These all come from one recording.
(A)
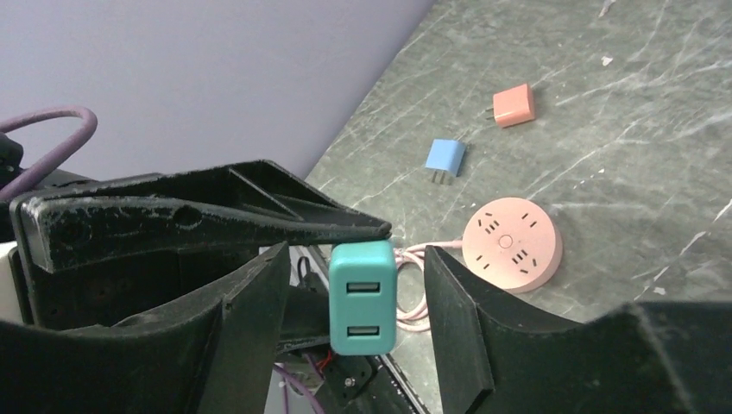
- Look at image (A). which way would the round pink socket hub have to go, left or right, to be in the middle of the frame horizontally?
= left
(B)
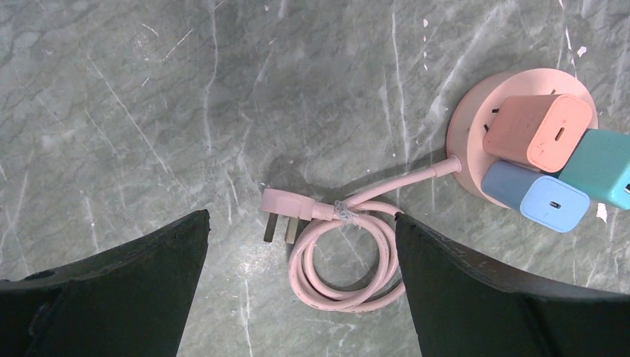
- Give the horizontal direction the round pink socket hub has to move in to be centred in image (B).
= left
